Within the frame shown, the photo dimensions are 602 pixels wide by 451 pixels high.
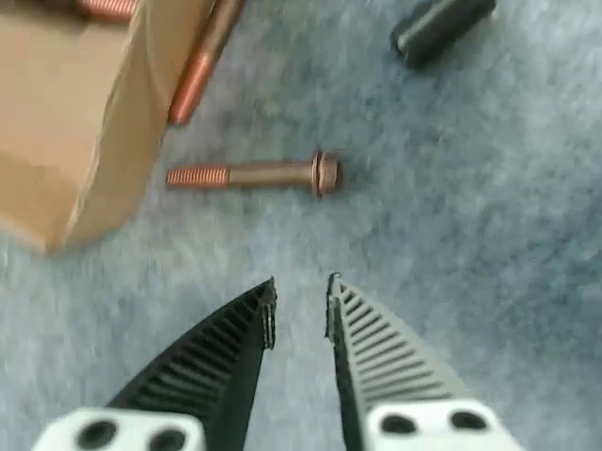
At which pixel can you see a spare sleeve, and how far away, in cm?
(442, 26), 15.3 cm

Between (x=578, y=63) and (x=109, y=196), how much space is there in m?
0.186

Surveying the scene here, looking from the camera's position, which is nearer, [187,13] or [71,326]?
[187,13]

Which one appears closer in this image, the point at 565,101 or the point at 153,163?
the point at 565,101

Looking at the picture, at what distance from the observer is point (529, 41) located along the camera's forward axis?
0.526 ft

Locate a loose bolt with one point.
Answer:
(254, 175)

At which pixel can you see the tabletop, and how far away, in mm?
(489, 235), 176 mm

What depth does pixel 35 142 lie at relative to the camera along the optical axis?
0.671 ft

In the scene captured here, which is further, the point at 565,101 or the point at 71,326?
the point at 71,326

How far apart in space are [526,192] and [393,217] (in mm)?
53

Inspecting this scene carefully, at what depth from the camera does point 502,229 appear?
0.175 metres

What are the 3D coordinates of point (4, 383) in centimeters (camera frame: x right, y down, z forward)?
(-17.1, 9.1, 24.3)

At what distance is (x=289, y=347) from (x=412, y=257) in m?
0.073

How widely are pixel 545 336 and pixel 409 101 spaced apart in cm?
11.5

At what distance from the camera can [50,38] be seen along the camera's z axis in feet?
0.637

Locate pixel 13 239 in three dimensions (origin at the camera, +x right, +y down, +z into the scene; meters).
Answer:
(-0.150, 0.007, 0.221)

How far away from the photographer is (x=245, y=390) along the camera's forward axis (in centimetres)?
10.0

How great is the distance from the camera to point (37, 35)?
0.195 meters

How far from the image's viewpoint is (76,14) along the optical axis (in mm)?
190

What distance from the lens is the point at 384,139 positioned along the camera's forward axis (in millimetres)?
177

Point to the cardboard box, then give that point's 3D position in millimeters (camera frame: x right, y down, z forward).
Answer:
(103,122), at (-67, -35, 144)
